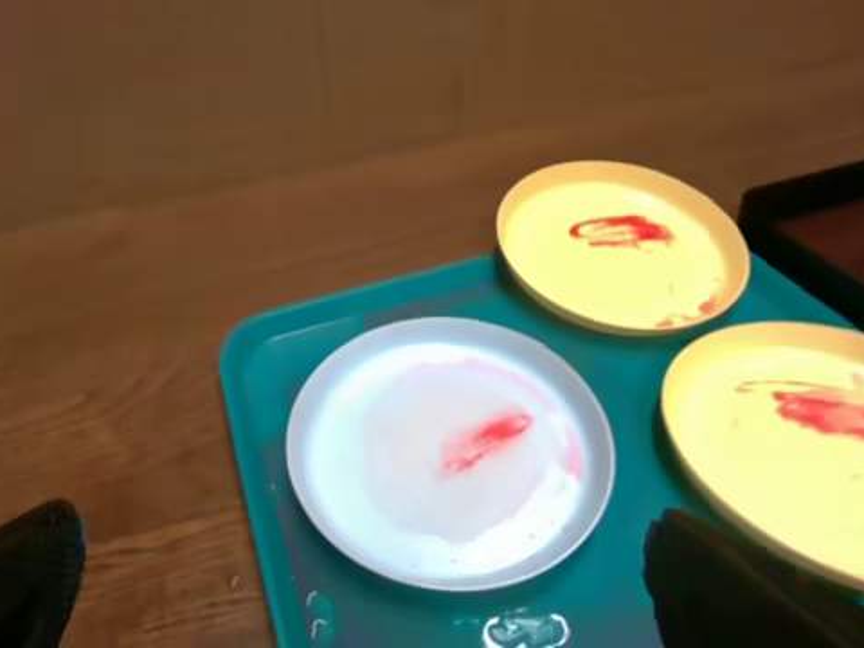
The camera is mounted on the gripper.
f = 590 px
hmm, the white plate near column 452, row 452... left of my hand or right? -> Right.
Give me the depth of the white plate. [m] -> 0.346 meters.
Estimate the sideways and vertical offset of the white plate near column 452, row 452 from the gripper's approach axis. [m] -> Right 0.053 meters / down 0.147 meters.
